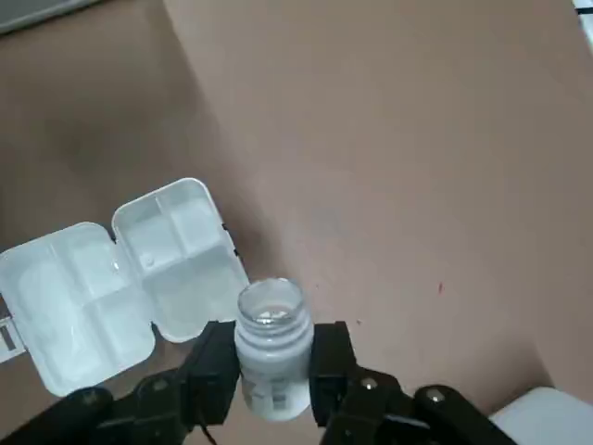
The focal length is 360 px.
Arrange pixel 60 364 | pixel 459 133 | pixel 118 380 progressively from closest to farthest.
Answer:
pixel 60 364 < pixel 118 380 < pixel 459 133

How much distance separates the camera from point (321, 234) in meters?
0.295

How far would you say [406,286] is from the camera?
0.997 ft

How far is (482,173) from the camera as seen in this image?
1.034 feet

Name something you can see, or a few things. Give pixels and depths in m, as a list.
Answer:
- uncapped white medicine bottle (270, 346): 0.115 m
- medicine box (121, 279): 0.261 m

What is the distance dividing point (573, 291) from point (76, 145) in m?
0.441

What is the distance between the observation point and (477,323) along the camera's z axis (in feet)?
1.023

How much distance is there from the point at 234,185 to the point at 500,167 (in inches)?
9.22

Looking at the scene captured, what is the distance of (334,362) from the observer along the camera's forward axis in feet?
0.373

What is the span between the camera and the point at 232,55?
0.288 m

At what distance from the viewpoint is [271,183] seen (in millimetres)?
291

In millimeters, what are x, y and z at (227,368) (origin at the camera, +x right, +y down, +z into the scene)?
(-23, 45, 113)

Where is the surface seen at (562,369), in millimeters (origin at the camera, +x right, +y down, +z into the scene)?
(238, 130, 321)

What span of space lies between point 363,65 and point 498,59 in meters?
0.127

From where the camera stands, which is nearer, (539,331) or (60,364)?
(60,364)

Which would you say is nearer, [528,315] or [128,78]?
[128,78]

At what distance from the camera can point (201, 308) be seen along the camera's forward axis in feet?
0.865

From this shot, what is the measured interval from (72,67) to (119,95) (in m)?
0.039
